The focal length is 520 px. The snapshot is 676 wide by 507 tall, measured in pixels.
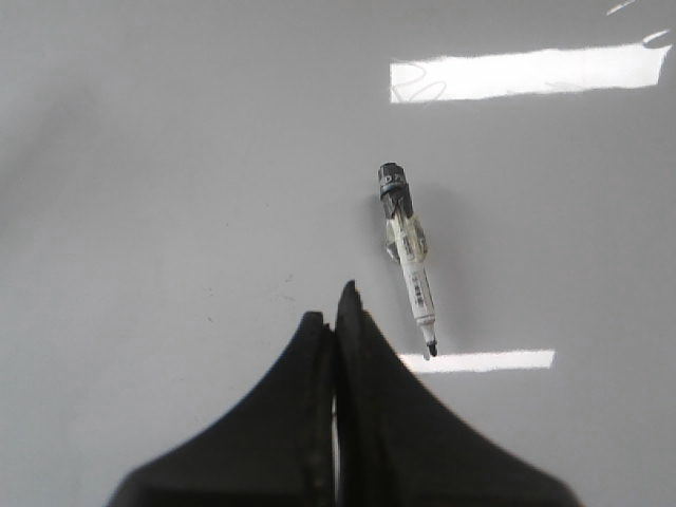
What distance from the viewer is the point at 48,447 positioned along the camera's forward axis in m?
0.363

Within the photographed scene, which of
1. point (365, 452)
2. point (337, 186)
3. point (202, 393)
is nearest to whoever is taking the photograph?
point (365, 452)

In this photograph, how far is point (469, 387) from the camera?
0.362 metres

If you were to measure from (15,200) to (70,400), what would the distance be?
0.167 m

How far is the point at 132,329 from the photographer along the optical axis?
38.3 centimetres

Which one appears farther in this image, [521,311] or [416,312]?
[521,311]

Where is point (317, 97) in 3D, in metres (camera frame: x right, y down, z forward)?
(-0.018, -0.110, 0.431)

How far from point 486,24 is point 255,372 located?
1.112 ft

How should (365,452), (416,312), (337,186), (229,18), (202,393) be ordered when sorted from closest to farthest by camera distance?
1. (365,452)
2. (416,312)
3. (202,393)
4. (337,186)
5. (229,18)

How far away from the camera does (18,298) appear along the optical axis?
394 millimetres

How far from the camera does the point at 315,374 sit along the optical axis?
3.66 inches

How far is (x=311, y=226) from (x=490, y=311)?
14.7 cm

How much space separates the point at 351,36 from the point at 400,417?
0.416 metres

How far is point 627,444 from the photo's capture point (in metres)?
0.346

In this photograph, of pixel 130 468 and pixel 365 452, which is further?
pixel 130 468

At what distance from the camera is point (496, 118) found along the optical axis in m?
0.418

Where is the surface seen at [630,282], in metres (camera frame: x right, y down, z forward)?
(0.210, 0.038, 0.377)

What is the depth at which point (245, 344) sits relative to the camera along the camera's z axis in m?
0.376

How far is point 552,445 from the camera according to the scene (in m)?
0.348

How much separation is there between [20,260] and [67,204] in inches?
2.13

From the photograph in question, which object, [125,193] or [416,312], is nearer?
[416,312]

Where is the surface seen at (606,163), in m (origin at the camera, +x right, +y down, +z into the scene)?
(0.207, -0.052, 0.404)

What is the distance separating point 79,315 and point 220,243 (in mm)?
115
